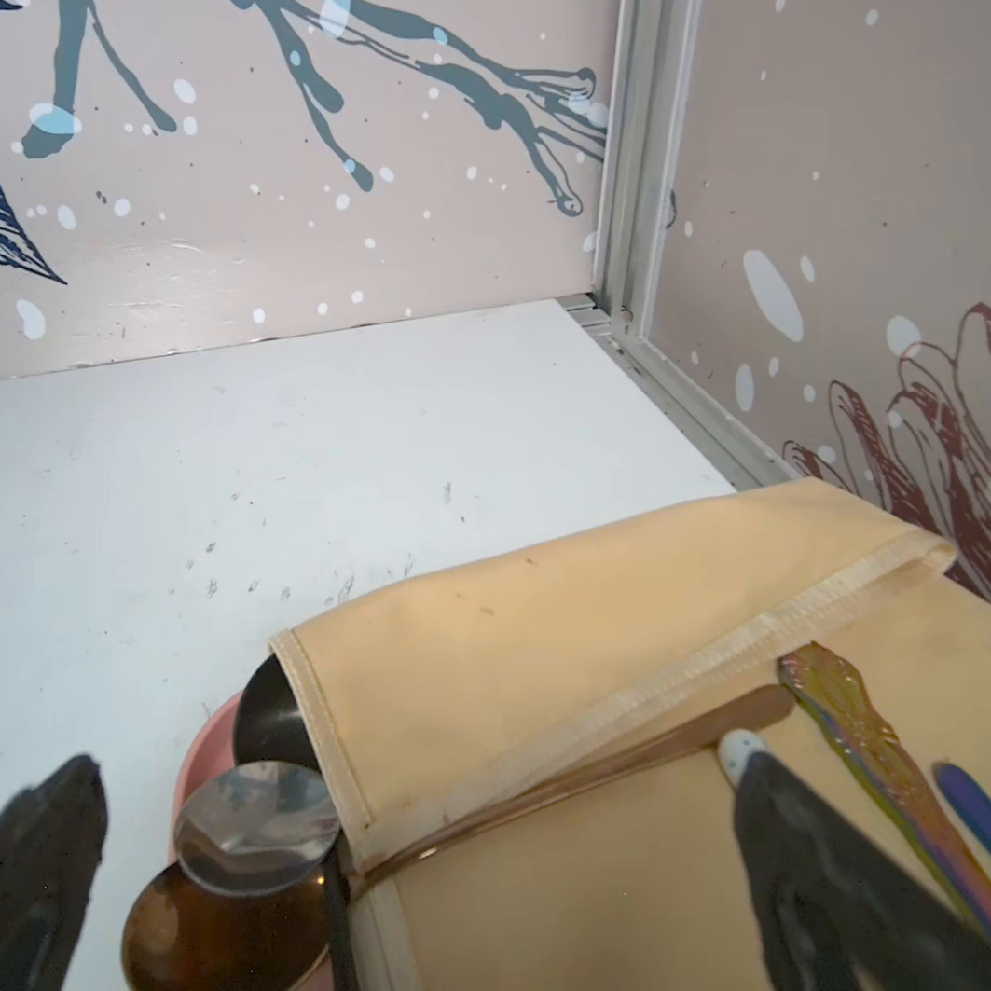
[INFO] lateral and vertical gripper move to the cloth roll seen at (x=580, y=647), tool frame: 2.3 inches right / 3.0 inches down
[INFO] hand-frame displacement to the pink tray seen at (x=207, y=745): 2.6 inches left / 3.5 inches down / 3.0 inches forward
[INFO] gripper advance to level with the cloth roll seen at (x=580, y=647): 4.1 inches
